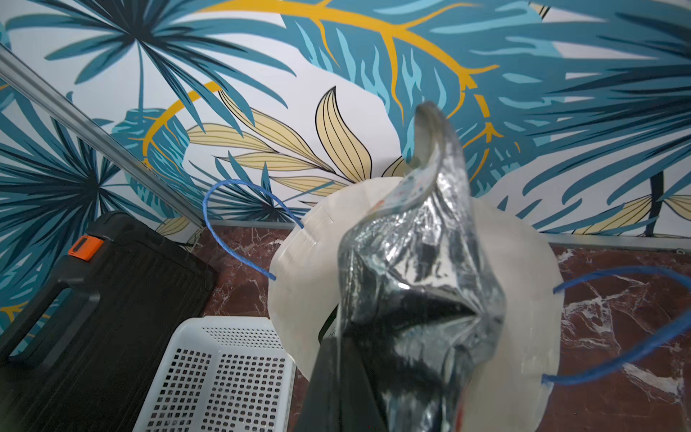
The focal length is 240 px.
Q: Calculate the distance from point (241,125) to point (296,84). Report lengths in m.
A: 0.152 m
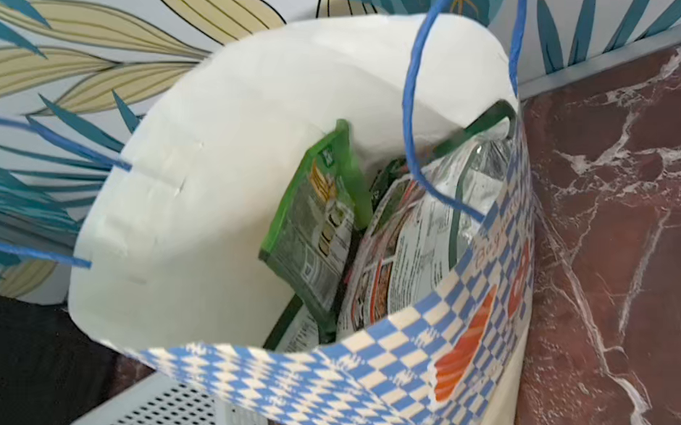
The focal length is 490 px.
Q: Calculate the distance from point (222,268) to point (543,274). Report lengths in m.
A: 0.294 m
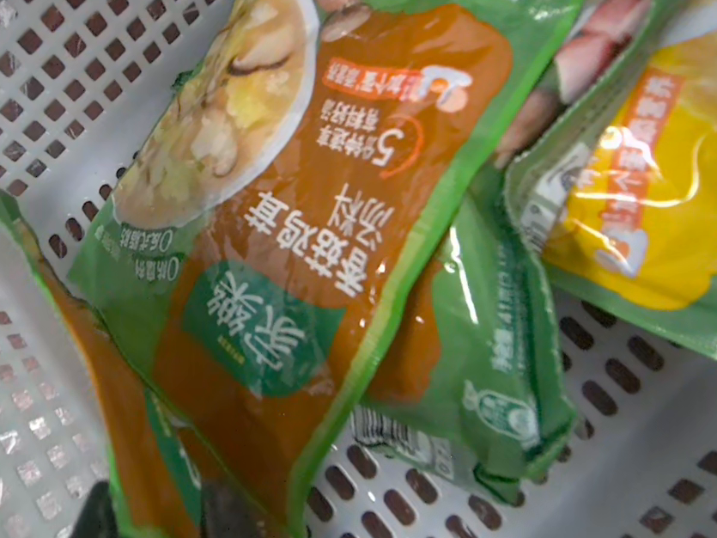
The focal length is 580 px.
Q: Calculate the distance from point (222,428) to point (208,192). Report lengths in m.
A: 0.062 m
